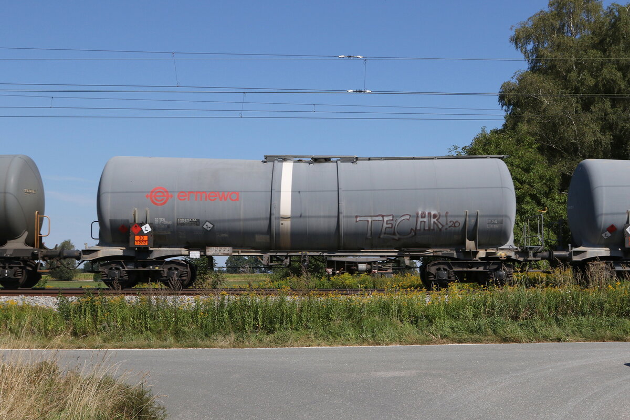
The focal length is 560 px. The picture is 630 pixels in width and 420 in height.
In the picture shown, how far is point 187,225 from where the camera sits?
646 inches

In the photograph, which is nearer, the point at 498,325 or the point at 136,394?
the point at 136,394

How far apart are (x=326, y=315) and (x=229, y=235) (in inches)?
243

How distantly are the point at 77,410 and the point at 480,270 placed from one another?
13.9 metres

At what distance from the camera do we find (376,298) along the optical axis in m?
11.7

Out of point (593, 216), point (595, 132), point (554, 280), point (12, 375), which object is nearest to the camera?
point (12, 375)

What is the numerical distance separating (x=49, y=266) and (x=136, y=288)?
3.61 meters

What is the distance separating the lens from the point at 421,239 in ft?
54.9

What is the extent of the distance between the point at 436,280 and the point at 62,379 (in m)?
12.7

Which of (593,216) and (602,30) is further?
(602,30)

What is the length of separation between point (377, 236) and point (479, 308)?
18.2 ft

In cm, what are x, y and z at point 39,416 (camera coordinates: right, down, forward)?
(-252, 189, 514)

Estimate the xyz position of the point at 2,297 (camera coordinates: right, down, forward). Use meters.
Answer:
(-8.43, 2.35, 15.16)

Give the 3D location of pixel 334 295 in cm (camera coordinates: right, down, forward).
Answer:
(47, 203, 1334)

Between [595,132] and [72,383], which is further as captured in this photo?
[595,132]

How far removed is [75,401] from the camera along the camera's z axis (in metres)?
5.37

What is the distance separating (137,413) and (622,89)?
137 ft

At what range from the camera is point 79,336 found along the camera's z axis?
1056 cm

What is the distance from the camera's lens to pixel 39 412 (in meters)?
5.20

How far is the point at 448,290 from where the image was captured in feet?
44.4

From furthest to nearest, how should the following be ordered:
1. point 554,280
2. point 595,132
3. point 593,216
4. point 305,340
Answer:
point 595,132
point 593,216
point 554,280
point 305,340

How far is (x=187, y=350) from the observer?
9672 mm

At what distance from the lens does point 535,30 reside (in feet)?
142
